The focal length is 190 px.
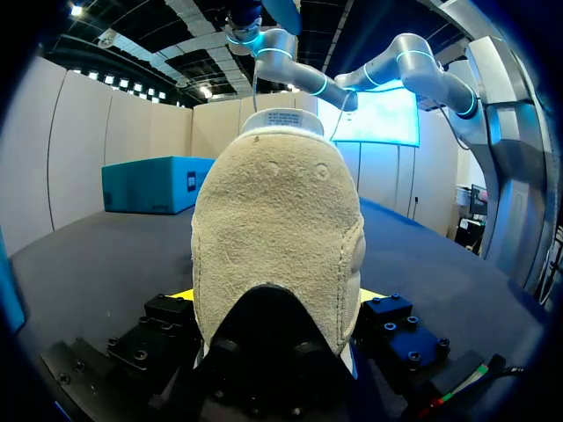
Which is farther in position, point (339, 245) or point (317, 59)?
point (317, 59)

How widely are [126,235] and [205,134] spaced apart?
2.643 meters

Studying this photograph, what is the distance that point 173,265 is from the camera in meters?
0.190

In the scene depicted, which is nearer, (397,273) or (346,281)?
(346,281)

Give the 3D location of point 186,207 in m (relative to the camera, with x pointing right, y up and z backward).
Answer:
(-0.251, 0.021, -0.462)

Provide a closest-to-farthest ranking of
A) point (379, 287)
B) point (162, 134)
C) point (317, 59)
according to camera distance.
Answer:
point (379, 287)
point (162, 134)
point (317, 59)

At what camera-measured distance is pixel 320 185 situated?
0.063 m

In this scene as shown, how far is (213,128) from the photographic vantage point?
239.6cm

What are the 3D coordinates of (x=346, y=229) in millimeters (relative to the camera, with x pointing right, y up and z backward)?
(24, -5, -64)

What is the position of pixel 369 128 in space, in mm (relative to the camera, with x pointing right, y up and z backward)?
(833, 807, -1451)

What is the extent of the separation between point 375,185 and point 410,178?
551 millimetres

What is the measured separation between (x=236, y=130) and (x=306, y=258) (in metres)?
2.654

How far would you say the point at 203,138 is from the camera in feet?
8.044

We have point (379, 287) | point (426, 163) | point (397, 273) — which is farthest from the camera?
point (426, 163)

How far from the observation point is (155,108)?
180.8 cm

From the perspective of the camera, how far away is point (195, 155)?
2.532 metres

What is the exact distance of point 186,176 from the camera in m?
0.444

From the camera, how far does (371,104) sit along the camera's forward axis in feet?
4.442

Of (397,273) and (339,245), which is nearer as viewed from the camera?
(339,245)

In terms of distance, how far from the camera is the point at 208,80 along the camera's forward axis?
4.578 metres

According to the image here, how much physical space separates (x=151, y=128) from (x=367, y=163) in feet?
9.297

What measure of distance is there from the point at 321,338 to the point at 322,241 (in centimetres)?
3.4

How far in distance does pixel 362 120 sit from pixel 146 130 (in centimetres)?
255.5
